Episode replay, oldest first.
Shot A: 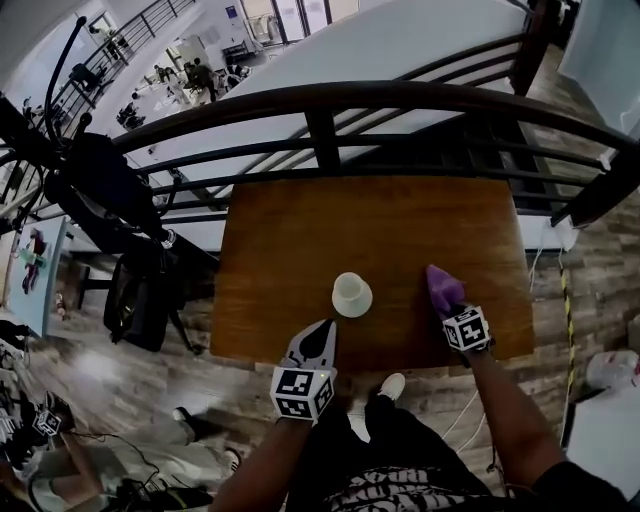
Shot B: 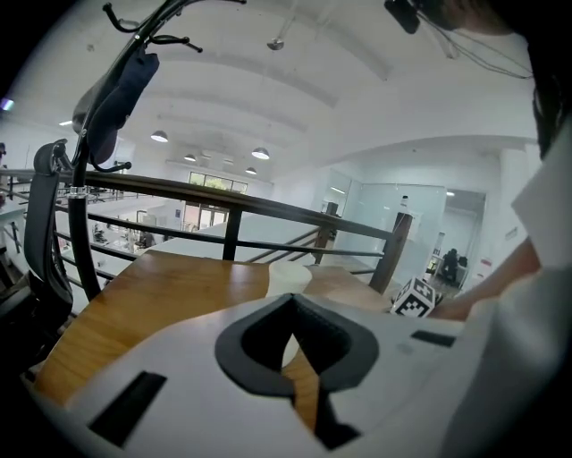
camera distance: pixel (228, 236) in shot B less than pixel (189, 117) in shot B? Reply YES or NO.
YES.

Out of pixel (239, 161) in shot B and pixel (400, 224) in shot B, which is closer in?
Pixel (400, 224) in shot B.

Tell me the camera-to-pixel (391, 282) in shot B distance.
Around 2.54 metres.

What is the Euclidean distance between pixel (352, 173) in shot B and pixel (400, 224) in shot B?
Around 3.04 metres.

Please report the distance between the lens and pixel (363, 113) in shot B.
Around 1.82 metres.

